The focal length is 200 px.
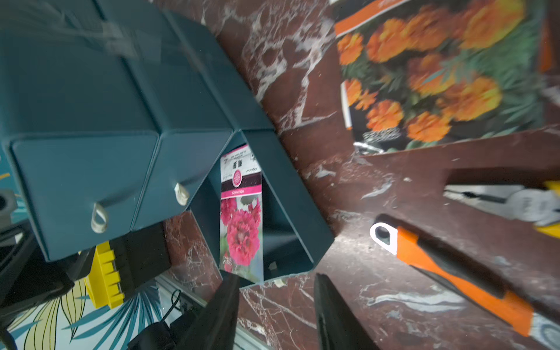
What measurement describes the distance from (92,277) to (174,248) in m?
0.181

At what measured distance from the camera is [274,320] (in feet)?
1.144

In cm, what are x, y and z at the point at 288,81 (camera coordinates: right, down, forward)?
(1.6, -10.7, 24.9)

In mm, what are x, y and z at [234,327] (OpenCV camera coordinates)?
(-19, 68, 92)

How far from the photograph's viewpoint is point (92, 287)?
0.474 metres

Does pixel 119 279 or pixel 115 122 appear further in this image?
pixel 119 279

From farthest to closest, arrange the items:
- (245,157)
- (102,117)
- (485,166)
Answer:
1. (245,157)
2. (485,166)
3. (102,117)

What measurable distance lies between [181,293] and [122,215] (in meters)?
0.484

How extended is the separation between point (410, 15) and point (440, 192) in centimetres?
13.9

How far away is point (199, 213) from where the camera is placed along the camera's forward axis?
33.3 centimetres

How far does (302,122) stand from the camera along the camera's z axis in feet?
0.812

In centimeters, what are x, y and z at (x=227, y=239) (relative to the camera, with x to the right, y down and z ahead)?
(-7.5, 9.8, 30.6)

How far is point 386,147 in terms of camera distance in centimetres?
17.4

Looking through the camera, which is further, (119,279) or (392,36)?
(119,279)

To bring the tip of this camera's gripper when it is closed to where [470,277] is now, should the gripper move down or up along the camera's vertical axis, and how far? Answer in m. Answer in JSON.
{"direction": "down", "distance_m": 0.030}

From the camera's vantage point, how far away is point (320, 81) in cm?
22.4

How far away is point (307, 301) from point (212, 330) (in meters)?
0.272

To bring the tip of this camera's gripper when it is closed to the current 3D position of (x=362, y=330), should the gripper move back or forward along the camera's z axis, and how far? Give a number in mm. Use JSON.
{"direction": "back", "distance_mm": 32}

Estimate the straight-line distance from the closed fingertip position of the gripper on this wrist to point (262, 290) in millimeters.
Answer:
301

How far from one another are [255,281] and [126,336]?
747 millimetres

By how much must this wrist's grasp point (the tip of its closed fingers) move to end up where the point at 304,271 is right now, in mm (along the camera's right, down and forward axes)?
(30, 46, 110)

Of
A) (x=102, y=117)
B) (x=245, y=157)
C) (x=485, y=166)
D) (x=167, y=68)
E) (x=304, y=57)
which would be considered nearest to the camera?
(x=102, y=117)

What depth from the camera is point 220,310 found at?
0.234 feet

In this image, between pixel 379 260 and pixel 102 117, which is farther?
pixel 379 260

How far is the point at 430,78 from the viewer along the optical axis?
0.149m

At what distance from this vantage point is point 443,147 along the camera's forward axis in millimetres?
169

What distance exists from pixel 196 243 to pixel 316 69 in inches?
17.73
